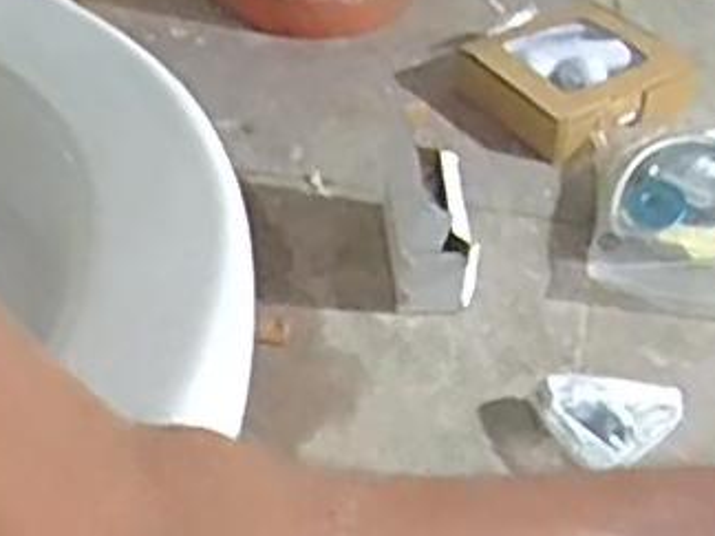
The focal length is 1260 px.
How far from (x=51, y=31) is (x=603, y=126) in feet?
2.166

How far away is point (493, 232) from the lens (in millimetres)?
911

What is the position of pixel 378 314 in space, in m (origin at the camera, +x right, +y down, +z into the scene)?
(0.014, 0.031, 0.850)

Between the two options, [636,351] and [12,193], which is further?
[636,351]

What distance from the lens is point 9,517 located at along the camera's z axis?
0.531 feet

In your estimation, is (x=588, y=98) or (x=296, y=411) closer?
(x=296, y=411)

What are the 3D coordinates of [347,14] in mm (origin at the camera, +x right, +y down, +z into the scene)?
(-8, -218, 1079)

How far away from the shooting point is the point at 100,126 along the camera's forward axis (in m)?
0.384

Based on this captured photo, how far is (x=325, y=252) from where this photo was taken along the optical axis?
0.906 m

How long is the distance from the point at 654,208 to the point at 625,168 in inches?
2.18

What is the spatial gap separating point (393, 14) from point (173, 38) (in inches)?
7.66

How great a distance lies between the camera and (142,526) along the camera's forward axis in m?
0.177

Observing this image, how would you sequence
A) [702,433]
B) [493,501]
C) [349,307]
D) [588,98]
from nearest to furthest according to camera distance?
[493,501]
[702,433]
[349,307]
[588,98]

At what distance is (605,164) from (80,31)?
0.617m

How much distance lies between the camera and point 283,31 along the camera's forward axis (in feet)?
3.689

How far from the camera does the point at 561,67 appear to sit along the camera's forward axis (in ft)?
3.366

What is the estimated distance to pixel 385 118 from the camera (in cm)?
102.9

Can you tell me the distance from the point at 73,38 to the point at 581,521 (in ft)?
0.822

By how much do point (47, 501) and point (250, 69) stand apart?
91.0 cm

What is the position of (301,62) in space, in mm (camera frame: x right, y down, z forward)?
(-48, -176, 1077)

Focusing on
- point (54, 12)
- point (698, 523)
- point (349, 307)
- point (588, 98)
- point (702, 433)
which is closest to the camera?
point (698, 523)

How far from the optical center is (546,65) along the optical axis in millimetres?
1026

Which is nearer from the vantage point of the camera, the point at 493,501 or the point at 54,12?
the point at 493,501
